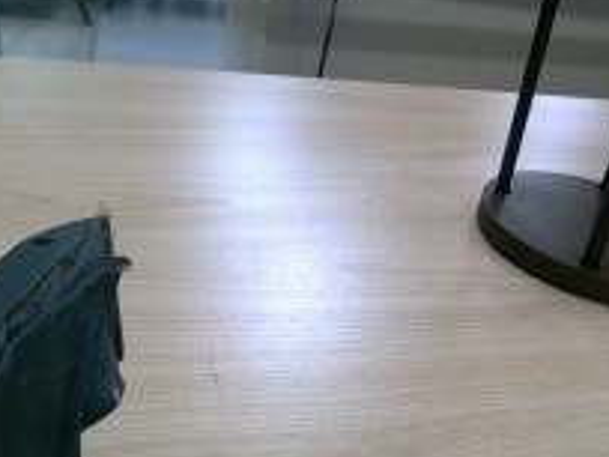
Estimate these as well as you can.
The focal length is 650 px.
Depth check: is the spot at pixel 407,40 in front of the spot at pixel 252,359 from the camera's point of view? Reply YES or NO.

NO

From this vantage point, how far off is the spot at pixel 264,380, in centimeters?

19 cm

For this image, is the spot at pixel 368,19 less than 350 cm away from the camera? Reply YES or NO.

YES

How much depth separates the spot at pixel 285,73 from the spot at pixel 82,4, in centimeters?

149 cm

